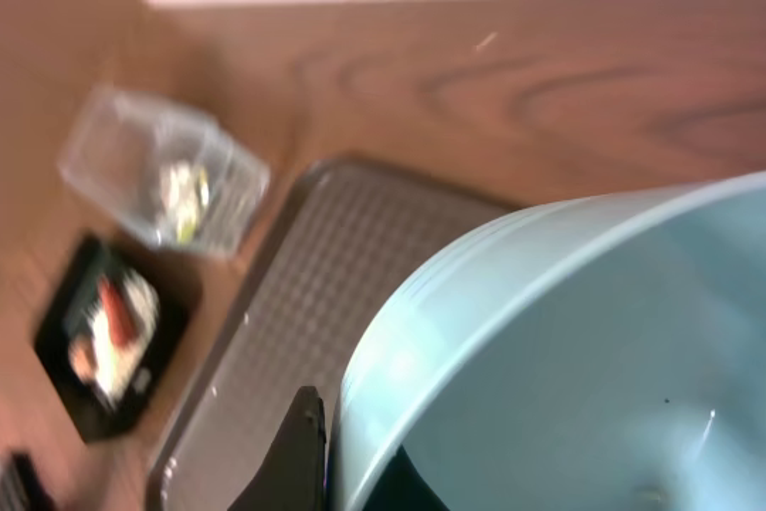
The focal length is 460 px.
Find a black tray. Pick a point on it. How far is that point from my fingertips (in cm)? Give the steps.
Where the fingertips would meet: pixel (335, 422), depth ~ 9.5 cm
Black tray: pixel (102, 420), depth ~ 54.7 cm
Forward = object depth - fingertip depth = 54.7 - 9.5 = 45.2 cm
Right of the fingertips ~ -27.9 cm
Down from the fingertips ~ 16.5 cm
Distance = sqrt(forward**2 + right**2 + down**2) = sqrt(45.2**2 + (-27.9)**2 + 16.5**2) = 55.6 cm
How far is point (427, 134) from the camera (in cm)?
40.9
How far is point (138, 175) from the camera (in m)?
0.684
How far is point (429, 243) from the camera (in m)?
0.374
